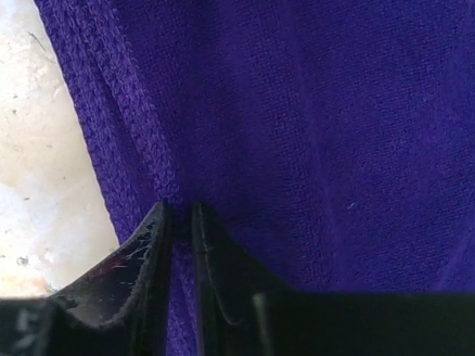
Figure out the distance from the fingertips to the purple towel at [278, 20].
0.066 m from the fingertips.
